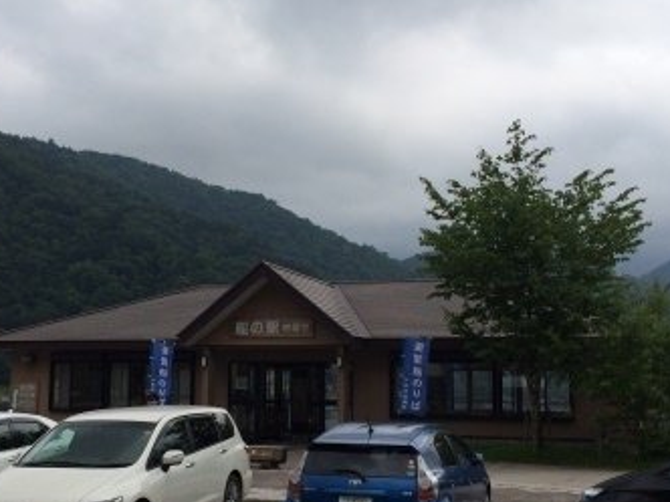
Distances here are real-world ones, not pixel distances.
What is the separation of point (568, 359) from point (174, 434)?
1225 centimetres

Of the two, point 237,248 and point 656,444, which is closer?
point 656,444

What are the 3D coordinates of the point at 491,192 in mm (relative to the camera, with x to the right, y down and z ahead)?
(3530, -1317, 22256)

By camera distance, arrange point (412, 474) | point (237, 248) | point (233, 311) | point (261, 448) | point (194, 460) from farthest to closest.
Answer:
point (237, 248), point (233, 311), point (261, 448), point (194, 460), point (412, 474)

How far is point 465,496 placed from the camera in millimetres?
10255

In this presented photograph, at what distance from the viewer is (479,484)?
11.2 metres

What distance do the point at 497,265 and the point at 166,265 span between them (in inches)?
1126

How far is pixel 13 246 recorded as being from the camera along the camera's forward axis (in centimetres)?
4929

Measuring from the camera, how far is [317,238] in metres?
65.8

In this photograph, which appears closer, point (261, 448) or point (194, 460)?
point (194, 460)

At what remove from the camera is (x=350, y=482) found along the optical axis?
9075mm

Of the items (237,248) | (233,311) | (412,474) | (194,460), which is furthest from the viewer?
(237,248)

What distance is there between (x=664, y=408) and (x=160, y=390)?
37.5ft

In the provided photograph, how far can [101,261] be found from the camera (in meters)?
47.8

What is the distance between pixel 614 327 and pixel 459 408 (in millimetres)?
5594

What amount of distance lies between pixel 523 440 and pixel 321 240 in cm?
4224

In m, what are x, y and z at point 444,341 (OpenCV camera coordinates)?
(2.71, 2.25, 24.11)

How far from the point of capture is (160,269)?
47050 mm

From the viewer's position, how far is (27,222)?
170 feet

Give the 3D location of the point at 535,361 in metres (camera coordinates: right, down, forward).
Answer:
(4.39, 2.44, 21.51)

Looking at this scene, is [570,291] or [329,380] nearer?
[570,291]

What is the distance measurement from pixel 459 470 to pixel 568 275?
11773 millimetres

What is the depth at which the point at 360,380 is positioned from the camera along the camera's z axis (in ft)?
83.1
